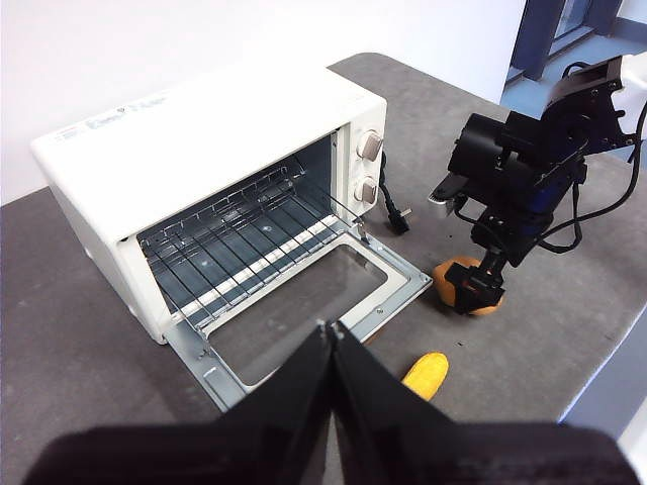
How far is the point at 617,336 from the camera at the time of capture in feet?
1.88

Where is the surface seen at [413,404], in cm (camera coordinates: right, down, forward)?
(1.5, 2.9, 8.4)

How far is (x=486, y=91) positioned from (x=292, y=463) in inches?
73.94

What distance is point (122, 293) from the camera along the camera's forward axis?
1.775 feet

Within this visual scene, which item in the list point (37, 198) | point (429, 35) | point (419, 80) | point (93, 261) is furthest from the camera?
point (429, 35)

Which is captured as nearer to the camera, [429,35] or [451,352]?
[451,352]

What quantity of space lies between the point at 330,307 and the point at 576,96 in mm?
365

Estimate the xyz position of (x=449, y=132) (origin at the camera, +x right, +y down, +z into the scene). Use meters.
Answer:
(0.226, -0.212, 0.880)

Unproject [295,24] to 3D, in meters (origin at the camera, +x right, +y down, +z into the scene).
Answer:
(-0.073, -0.454, 0.956)

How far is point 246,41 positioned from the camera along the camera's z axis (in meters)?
0.90

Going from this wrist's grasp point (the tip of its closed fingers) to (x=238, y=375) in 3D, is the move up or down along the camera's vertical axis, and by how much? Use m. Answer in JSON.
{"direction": "down", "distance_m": 0.125}

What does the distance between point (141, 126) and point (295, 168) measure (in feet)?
0.81

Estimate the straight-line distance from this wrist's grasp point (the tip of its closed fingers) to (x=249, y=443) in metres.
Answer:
0.07

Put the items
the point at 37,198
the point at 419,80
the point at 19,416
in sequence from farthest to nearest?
1. the point at 419,80
2. the point at 37,198
3. the point at 19,416

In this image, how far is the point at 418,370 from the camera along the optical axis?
50.4cm

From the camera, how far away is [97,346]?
56.5cm

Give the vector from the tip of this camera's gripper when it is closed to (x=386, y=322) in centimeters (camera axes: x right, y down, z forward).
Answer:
(7.0, 7.2, 46.4)

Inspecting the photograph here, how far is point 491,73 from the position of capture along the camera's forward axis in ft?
5.55

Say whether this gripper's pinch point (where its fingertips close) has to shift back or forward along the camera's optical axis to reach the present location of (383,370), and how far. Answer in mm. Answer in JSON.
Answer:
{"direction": "back", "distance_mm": 25}

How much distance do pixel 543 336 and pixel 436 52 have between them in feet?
3.42

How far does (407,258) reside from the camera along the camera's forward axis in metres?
0.66

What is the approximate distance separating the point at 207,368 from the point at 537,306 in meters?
0.42

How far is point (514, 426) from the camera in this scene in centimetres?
5.7

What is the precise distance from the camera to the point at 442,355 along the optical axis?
1.727ft

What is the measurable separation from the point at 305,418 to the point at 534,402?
511 mm

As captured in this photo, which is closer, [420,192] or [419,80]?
[420,192]

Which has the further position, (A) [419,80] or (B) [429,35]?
(B) [429,35]
